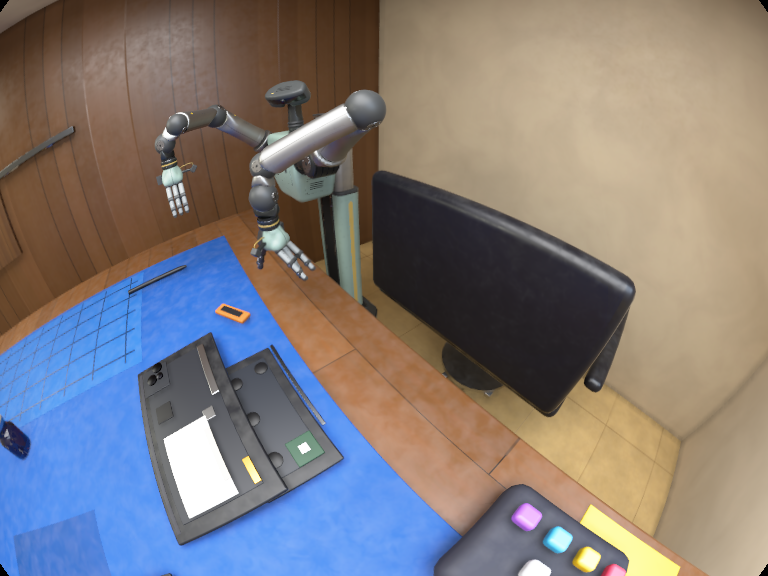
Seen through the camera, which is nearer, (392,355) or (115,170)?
(392,355)

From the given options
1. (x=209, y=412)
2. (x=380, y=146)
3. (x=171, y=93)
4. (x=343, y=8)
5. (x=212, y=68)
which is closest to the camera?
(x=209, y=412)

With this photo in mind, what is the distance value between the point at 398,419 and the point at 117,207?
1917 millimetres

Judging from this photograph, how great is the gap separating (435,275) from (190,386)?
0.81 m

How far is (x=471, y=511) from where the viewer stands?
0.40m

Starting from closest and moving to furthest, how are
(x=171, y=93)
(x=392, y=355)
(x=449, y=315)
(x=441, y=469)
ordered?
(x=441, y=469)
(x=392, y=355)
(x=449, y=315)
(x=171, y=93)

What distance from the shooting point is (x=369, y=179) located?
2.36 m

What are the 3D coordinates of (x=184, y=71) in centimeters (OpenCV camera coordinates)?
(-116.2, -126.1, 102.3)

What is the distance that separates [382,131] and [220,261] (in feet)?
5.67

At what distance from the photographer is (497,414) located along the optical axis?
1309 millimetres

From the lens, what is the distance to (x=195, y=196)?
4.904 ft

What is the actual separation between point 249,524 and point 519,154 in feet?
6.06

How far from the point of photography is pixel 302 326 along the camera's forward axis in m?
0.79

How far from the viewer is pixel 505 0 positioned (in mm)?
878

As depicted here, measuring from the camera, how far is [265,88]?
55.74 inches

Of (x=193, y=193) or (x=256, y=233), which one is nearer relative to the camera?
(x=256, y=233)

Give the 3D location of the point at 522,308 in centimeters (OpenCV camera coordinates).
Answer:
(38.2, 5.7, 72.1)

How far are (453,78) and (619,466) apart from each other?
2466 millimetres

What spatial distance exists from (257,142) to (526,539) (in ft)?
4.93

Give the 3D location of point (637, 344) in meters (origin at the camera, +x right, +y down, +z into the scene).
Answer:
(1.431, 0.319, 1.137)

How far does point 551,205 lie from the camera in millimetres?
1333

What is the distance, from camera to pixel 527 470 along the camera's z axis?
450mm

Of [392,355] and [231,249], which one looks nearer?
[392,355]
